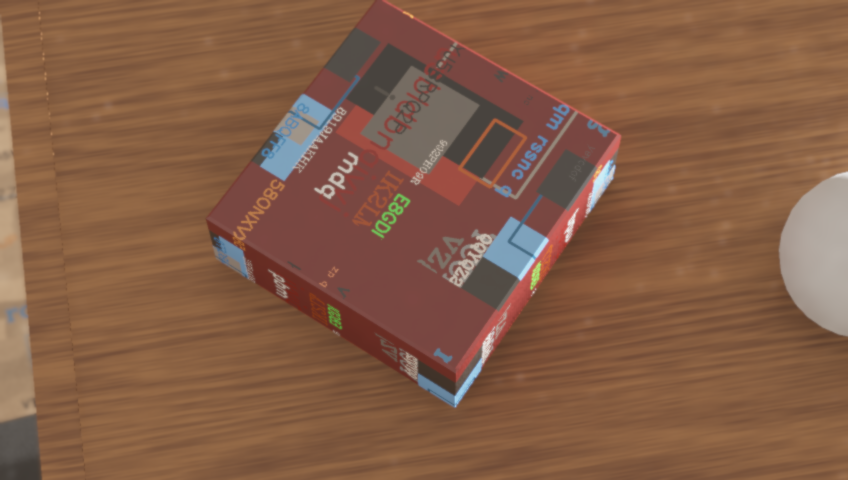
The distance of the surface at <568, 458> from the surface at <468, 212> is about seven centimetres.
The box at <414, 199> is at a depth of forty-eight centimetres.
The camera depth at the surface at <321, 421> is forty-eight centimetres.
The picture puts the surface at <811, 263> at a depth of forty-six centimetres.
